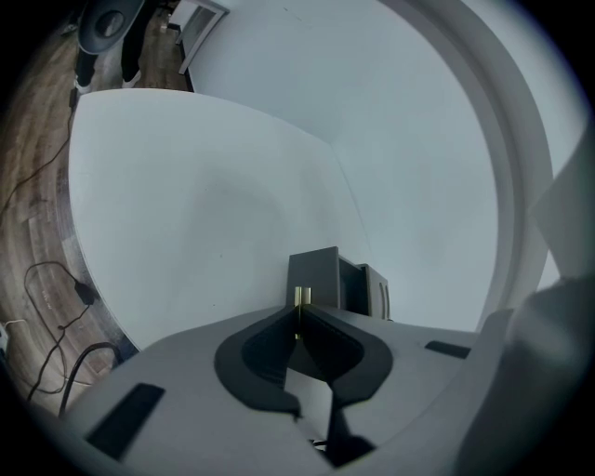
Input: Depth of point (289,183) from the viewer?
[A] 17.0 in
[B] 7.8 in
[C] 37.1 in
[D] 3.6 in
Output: [B] 7.8 in
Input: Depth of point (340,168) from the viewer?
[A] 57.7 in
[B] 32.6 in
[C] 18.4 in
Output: [C] 18.4 in
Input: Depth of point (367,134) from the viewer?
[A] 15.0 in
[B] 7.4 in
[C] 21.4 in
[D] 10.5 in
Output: [A] 15.0 in
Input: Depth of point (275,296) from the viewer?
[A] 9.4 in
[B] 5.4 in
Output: [B] 5.4 in
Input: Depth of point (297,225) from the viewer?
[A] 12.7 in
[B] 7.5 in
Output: [B] 7.5 in
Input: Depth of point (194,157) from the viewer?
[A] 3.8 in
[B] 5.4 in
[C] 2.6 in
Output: [A] 3.8 in
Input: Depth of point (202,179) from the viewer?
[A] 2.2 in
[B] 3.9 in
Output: [B] 3.9 in
